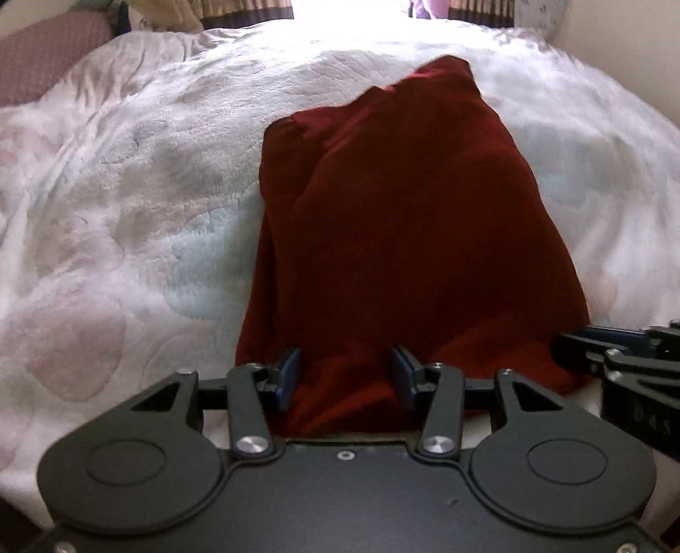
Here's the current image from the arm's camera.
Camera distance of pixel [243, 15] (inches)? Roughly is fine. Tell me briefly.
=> About 49 inches.
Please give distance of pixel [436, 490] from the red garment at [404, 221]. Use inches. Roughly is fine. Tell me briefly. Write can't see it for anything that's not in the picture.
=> Around 6 inches, point to point.
